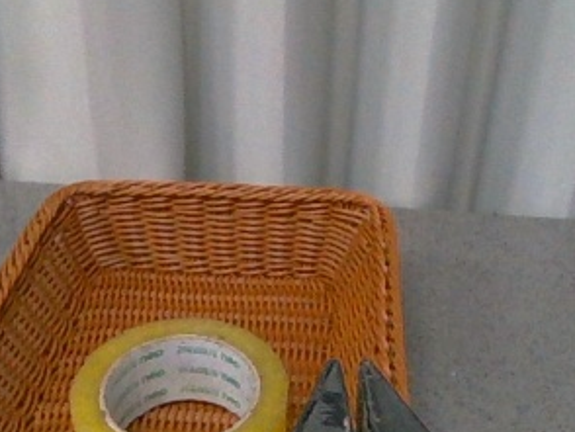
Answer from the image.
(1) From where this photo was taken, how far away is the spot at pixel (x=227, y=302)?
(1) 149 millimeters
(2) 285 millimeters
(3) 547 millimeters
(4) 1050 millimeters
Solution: 3
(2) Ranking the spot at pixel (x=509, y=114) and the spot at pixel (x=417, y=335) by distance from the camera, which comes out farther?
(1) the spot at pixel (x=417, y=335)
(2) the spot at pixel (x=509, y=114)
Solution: 2
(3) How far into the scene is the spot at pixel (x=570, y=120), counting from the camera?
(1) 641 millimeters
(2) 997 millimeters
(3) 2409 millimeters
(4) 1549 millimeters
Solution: 1
